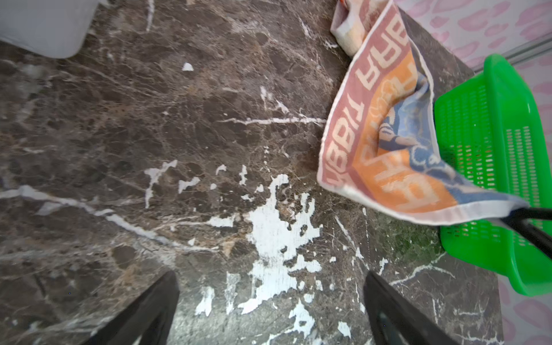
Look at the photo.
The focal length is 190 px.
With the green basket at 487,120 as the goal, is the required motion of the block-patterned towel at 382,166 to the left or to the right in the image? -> right
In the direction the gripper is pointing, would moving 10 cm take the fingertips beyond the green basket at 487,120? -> no
